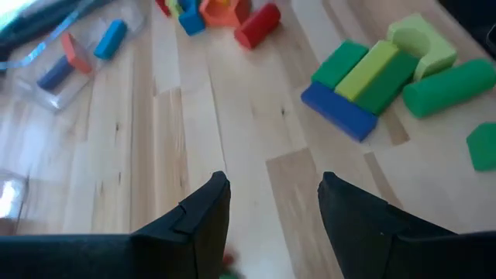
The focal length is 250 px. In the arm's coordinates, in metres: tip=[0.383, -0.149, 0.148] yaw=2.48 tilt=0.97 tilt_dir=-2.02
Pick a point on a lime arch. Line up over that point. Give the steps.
Lime arch: pixel (422, 43)
Where the gripper would land: (309, 244)
Error right in the image ≈ 0.134 m
Error up in the image ≈ 0.164 m
Image right, in the arm's axes = (cos(yaw), sin(yaw)) = (cos(2.48), sin(2.48)) = (-0.789, 0.614)
Image up, in the arm's axes = (-sin(yaw), cos(yaw)) = (-0.614, -0.789)
Move = error right · image right + error up · image up = 0.134 · (-0.789, 0.614) + 0.164 · (-0.614, -0.789) = (-0.206, -0.047) m
Goal = tip + move = (0.383, -0.149) + (-0.206, -0.047) = (0.177, -0.196) m
Distance to move = √((-0.206)² + (-0.047)²) = 0.211 m
Lined up before the move (within 0.02 m)? 0.211 ≥ 0.02, so no
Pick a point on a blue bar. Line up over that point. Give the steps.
Blue bar: pixel (339, 111)
Where the gripper would land: (309, 244)
Error right in the image ≈ 0.048 m
Error up in the image ≈ 0.113 m
Image right, in the arm's axes = (cos(yaw), sin(yaw)) = (cos(2.48), sin(2.48)) = (-0.789, 0.614)
Image up, in the arm's axes = (-sin(yaw), cos(yaw)) = (-0.614, -0.789)
Move = error right · image right + error up · image up = 0.048 · (-0.789, 0.614) + 0.113 · (-0.614, -0.789) = (-0.107, -0.060) m
Goal = tip + move = (0.383, -0.149) + (-0.107, -0.060) = (0.276, -0.209) m
Distance to move = √((-0.107)² + (-0.060)²) = 0.123 m
Lined up before the move (within 0.02 m)? 0.123 ≥ 0.02, so no
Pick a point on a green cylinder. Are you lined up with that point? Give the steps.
Green cylinder: pixel (450, 85)
Where the gripper would land: (309, 244)
Error right in the image ≈ 0.137 m
Error up in the image ≈ 0.109 m
Image right, in the arm's axes = (cos(yaw), sin(yaw)) = (cos(2.48), sin(2.48)) = (-0.789, 0.614)
Image up, in the arm's axes = (-sin(yaw), cos(yaw)) = (-0.614, -0.789)
Move = error right · image right + error up · image up = 0.137 · (-0.789, 0.614) + 0.109 · (-0.614, -0.789) = (-0.175, -0.002) m
Goal = tip + move = (0.383, -0.149) + (-0.175, -0.002) = (0.208, -0.151) m
Distance to move = √((-0.175)² + (-0.002)²) = 0.175 m
Lined up (within 0.02 m)? 0.175 ≥ 0.02, so no
